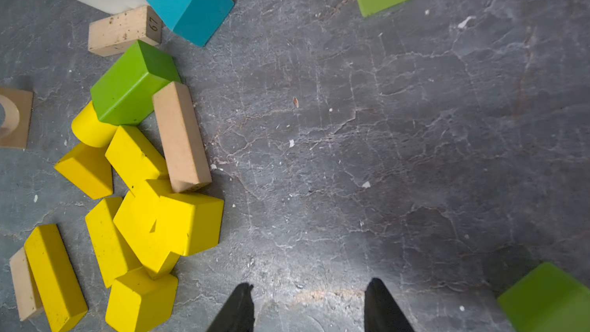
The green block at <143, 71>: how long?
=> Best guess, 2.7 inches.
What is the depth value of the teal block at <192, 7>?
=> That's 6.9 inches.
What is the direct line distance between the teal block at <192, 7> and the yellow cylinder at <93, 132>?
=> 4.9 inches or so.
